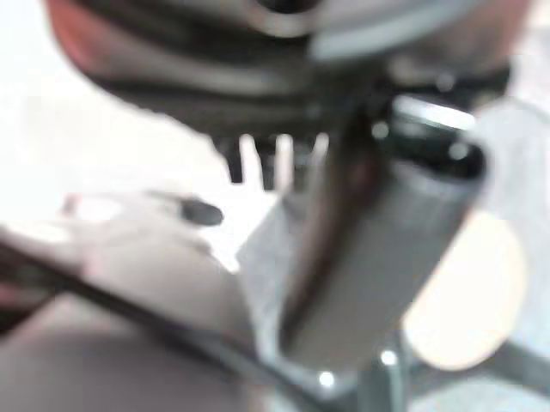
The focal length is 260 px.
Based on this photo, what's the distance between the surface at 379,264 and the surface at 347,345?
~0.034 meters.
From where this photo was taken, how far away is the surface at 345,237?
~0.054 meters.
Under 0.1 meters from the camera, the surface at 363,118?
Yes.
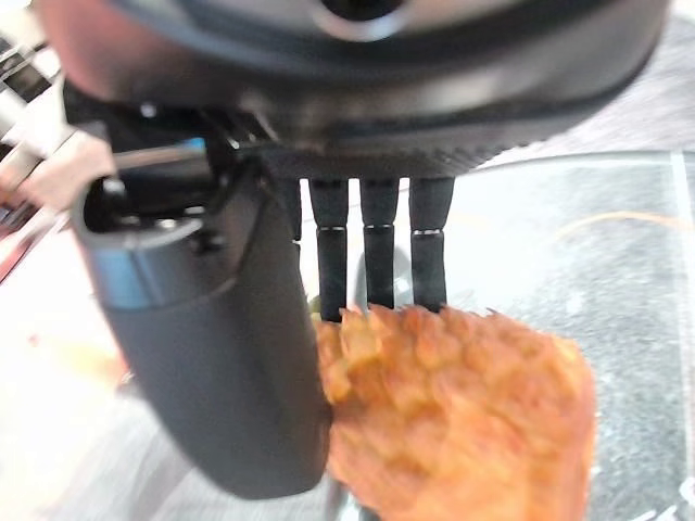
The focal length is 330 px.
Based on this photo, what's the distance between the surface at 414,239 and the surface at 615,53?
~0.077 meters.
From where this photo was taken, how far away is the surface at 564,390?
~0.086 meters.
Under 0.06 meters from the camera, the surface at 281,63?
Yes.
